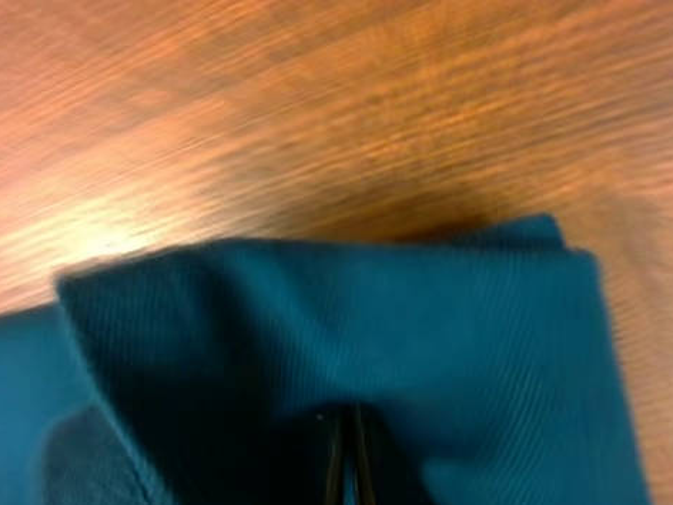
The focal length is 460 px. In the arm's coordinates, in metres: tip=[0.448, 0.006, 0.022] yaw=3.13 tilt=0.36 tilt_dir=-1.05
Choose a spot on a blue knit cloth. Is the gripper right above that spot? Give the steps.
Blue knit cloth: at (241, 333)
Going straight down, the gripper lands at: (371, 387)
Gap right in the picture ≈ -0.034 m
Gap up in the picture ≈ 0.012 m
Picture right, in the arm's axes = (cos(yaw), sin(yaw)) = (cos(3.13), sin(3.13)) = (-1.000, 0.012)
Picture up, in the arm's axes = (-sin(yaw), cos(yaw)) = (-0.012, -1.000)
Move = gap right * picture right + gap up * picture up = -0.034 * (-1.000, 0.012) + 0.012 * (-0.012, -1.000) = (0.034, -0.012) m
New position = tip + move = (0.448, 0.006) + (0.034, -0.012) = (0.482, -0.006) m
Length of the move = sqrt(0.034^2 + (-0.012)^2) = 0.036 m
Lined up (within 0.02 m)? 0.036 >= 0.02, so no
